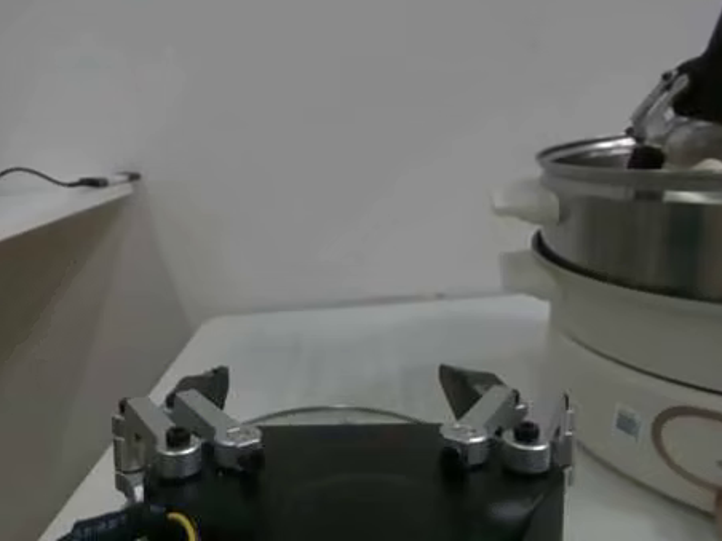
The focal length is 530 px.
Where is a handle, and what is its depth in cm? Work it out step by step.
Pixel: (524, 201)
Endpoints: (492, 201), (558, 201)
Size in the image = 558 − 492 = 66 px
True size ≈ 4.5 cm
Distance from the camera = focal length × true size / size in the image = 530 × 4.5 / 66 = 36.1 cm
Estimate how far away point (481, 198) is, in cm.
70.6
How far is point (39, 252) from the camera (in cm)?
80.5
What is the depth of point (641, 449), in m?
0.332
